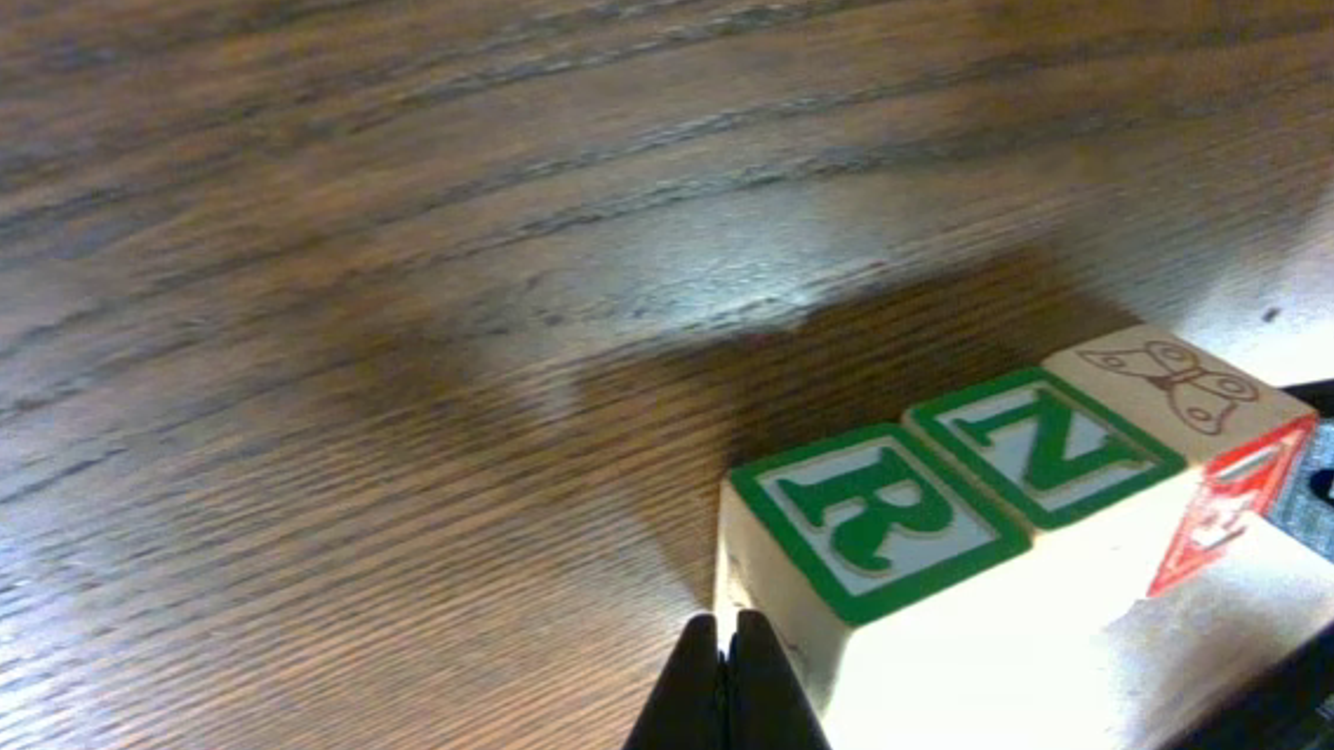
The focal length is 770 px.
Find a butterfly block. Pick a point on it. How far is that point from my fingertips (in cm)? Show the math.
Where the fingertips would meet: at (726, 653), depth: about 9.5 cm
Butterfly block: at (1236, 426), depth: about 11.4 cm
Forward = object depth - fingertip depth = 11.4 - 9.5 = 1.9 cm
Right of the fingertips: about 7.7 cm
Down from the fingertips: about -2.7 cm
Straight-line distance = sqrt(forward^2 + right^2 + down^2) = sqrt(1.9^2 + 7.7^2 + (-2.7)^2) = 8.4 cm
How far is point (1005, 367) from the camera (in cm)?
12.4
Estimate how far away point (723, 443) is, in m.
0.10
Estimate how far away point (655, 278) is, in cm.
8.3
